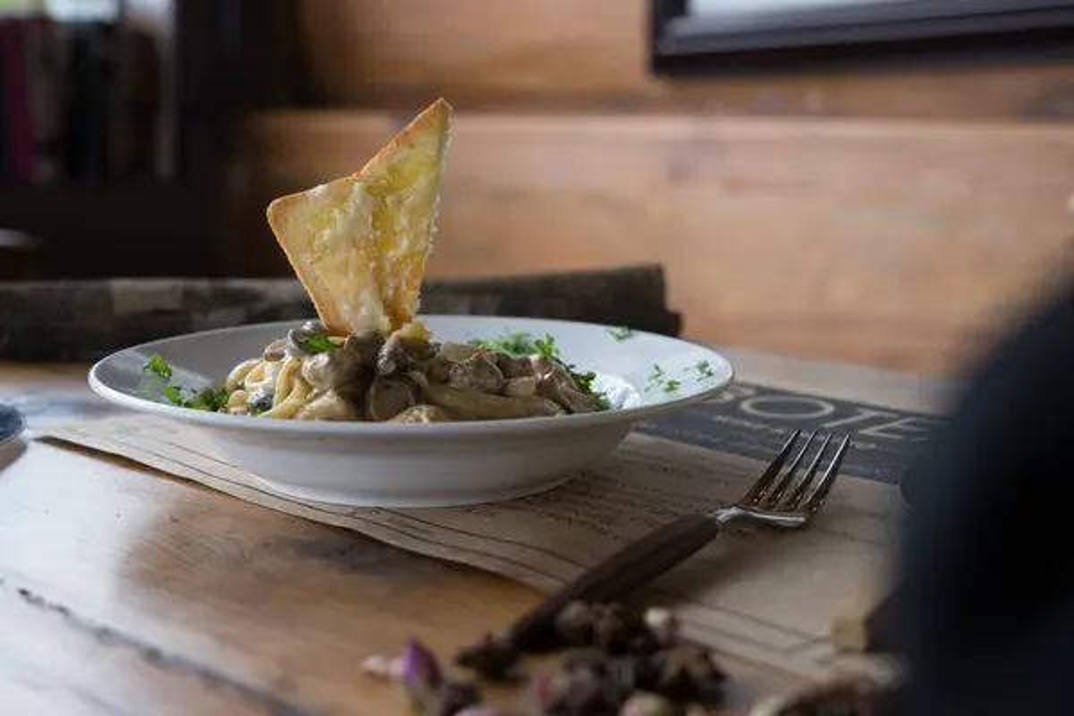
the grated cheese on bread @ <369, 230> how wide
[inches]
~2.7 inches.
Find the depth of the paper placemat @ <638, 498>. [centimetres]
~83.2 centimetres.
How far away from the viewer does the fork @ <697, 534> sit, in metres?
~0.733 metres.
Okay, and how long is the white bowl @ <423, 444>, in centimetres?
~25.9 centimetres.
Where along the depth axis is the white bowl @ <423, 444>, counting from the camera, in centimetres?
~77.0 centimetres.
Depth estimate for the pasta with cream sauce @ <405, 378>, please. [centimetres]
~83.9 centimetres.
